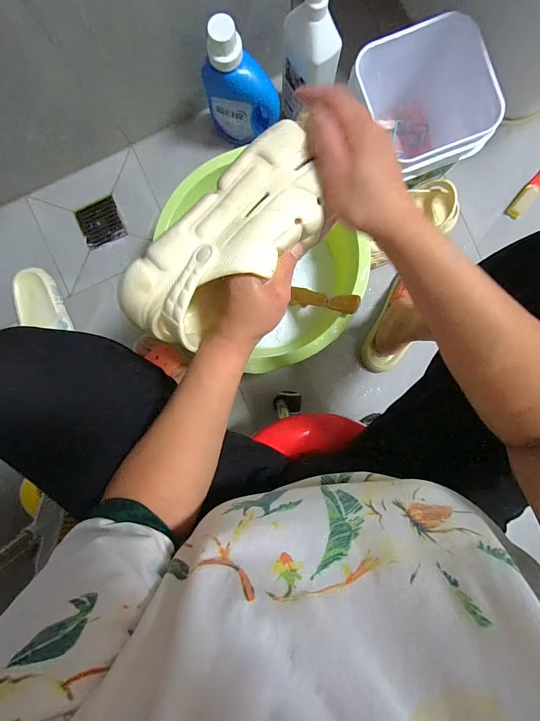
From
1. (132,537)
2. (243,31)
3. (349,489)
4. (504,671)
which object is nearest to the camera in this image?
(504,671)

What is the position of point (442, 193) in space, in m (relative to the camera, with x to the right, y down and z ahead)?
(0.361, -0.348, 0.674)

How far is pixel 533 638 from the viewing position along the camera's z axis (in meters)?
0.144

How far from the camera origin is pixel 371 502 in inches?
9.79

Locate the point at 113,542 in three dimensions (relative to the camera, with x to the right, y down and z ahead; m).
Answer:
(-0.113, 0.131, 0.232)

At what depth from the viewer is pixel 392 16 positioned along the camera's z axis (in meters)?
0.714

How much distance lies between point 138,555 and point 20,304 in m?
0.706

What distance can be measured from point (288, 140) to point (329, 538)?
320mm

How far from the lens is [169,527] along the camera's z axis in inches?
11.09

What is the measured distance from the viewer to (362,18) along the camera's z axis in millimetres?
731

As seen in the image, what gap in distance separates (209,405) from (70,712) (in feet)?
0.659

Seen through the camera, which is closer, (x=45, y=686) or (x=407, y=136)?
(x=45, y=686)

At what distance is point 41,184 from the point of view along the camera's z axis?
72.0 cm

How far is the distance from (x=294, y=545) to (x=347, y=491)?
0.214 feet

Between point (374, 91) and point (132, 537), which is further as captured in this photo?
point (374, 91)

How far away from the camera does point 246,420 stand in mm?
726

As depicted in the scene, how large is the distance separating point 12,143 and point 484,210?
98.3 centimetres

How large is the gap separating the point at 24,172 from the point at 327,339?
0.732 meters

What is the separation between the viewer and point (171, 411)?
0.982 ft

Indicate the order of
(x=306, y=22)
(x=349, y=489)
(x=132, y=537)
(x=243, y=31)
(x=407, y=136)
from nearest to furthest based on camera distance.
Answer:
(x=132, y=537), (x=349, y=489), (x=306, y=22), (x=243, y=31), (x=407, y=136)

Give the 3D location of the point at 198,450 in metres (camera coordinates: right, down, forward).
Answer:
(-0.067, 0.084, 0.301)

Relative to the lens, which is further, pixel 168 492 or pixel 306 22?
pixel 306 22

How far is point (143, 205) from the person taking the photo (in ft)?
2.443
